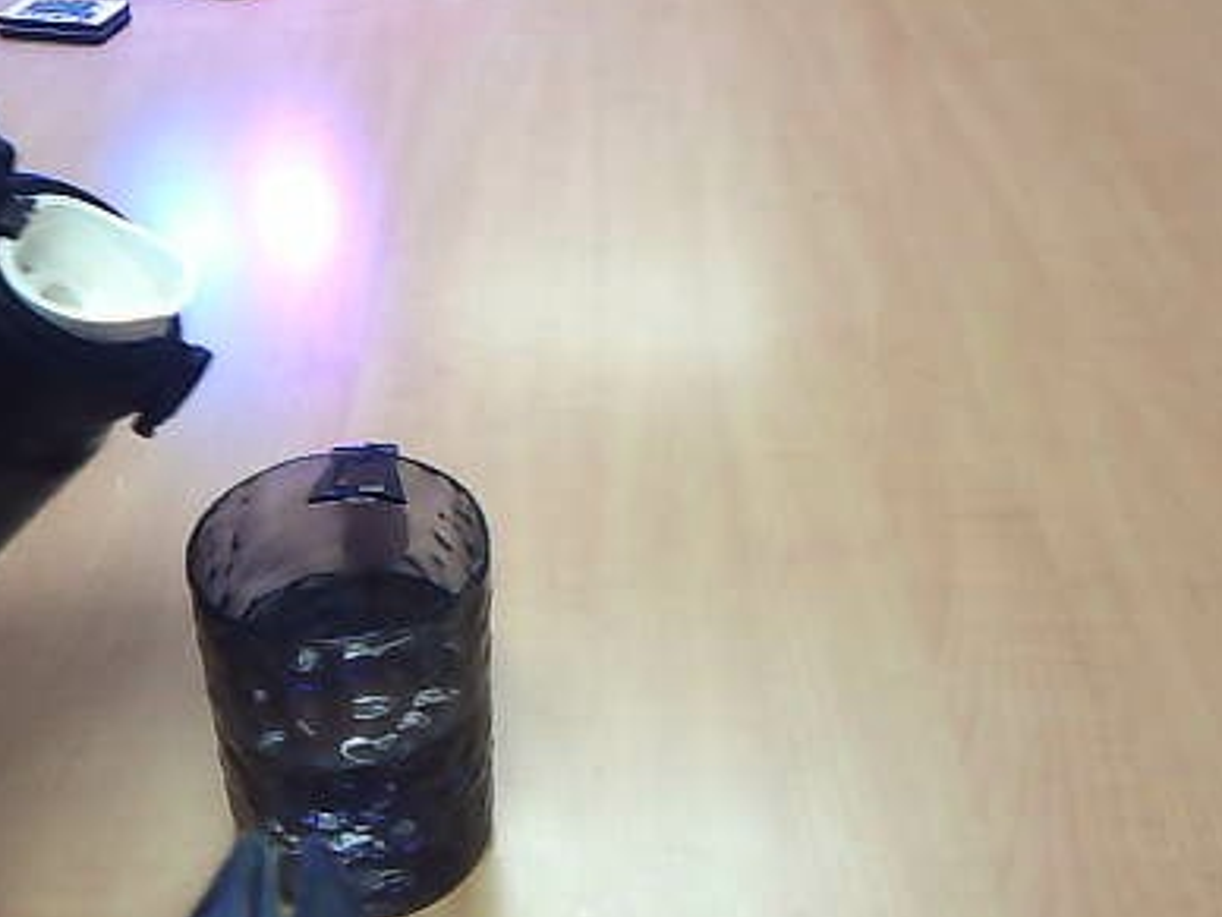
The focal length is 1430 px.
Question: I'm curious, is the cup @ x=338, y=565 wider than 4 centimeters?
Answer: yes

Question: To get the cup @ x=338, y=565 to the horizontal middle of the wrist-camera image, which way does it need to be moved sideways?
Answer: right

